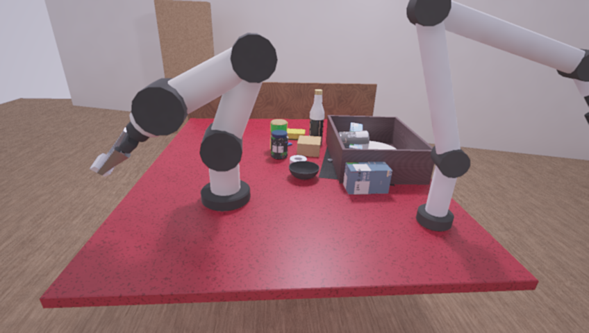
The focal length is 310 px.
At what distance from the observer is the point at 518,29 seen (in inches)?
25.67

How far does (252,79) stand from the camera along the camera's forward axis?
72.0 centimetres

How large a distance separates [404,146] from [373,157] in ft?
1.004

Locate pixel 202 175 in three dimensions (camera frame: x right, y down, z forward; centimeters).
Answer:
(-31.0, 2.9, 104.2)

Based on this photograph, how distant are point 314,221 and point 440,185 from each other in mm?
326

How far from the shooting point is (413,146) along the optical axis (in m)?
1.133

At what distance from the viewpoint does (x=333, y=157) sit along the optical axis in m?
1.156

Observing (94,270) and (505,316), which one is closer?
(94,270)

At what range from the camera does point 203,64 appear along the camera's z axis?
2.298 feet

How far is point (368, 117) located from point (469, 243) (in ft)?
2.328

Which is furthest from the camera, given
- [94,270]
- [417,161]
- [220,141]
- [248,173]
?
[248,173]

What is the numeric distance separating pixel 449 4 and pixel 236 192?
65.9 cm

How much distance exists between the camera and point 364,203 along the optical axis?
904 mm

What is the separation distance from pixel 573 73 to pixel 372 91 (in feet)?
3.223

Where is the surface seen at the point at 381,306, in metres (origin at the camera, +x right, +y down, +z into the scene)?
(0.437, 0.702, 1.553)

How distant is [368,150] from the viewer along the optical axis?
96.9 centimetres

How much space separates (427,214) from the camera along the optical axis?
0.799 m

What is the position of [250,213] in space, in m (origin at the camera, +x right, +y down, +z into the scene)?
(-0.120, 0.127, 0.841)

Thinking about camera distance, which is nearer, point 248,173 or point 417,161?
point 417,161

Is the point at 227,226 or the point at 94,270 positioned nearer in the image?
the point at 94,270

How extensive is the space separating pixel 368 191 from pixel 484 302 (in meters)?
1.168

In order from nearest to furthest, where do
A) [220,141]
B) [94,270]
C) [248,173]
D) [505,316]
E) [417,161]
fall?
[94,270] < [220,141] < [417,161] < [248,173] < [505,316]

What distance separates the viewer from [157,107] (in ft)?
2.135
